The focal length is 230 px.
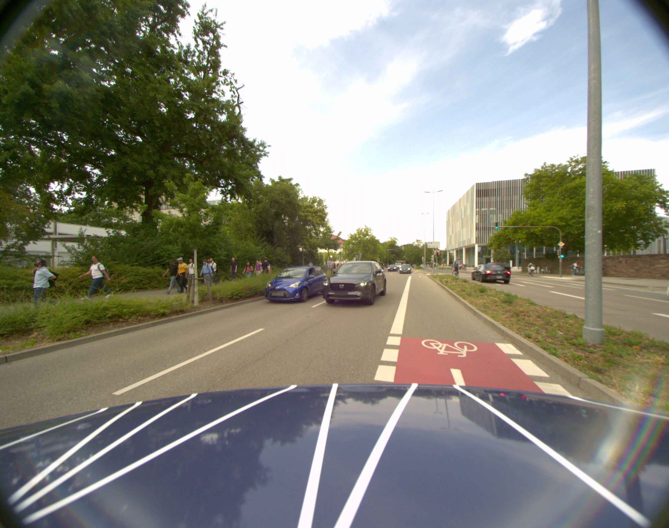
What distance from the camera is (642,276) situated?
21.9 m

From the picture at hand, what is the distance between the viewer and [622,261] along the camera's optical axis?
77.2ft

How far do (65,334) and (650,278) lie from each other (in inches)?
1490

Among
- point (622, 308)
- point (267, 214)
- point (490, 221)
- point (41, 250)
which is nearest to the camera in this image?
point (622, 308)

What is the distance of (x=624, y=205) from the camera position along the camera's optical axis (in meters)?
26.6

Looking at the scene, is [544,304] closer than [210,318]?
No

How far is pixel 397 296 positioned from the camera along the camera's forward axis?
461 inches

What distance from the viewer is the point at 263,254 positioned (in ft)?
73.1

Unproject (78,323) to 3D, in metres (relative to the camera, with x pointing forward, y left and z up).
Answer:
(5.23, 5.73, -1.27)

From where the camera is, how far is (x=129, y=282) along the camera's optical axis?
1130 cm

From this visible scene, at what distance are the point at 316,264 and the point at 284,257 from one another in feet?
33.6

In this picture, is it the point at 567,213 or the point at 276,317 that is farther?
the point at 567,213

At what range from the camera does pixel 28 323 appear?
5.10 meters

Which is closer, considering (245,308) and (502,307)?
(502,307)

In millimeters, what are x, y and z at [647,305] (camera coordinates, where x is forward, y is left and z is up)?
(9571, -12722, -1565)

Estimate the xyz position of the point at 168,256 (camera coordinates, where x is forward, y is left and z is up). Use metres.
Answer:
(13.47, 9.57, 0.58)

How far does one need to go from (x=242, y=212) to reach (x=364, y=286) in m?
22.3

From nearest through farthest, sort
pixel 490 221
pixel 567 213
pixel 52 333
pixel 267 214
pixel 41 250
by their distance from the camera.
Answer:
pixel 52 333 < pixel 267 214 < pixel 567 213 < pixel 41 250 < pixel 490 221

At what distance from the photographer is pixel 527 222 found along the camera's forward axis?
3214cm

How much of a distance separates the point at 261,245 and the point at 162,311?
708 inches

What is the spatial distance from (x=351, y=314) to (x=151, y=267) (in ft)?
40.0

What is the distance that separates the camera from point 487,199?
249 feet

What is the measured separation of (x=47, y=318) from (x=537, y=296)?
57.3 feet
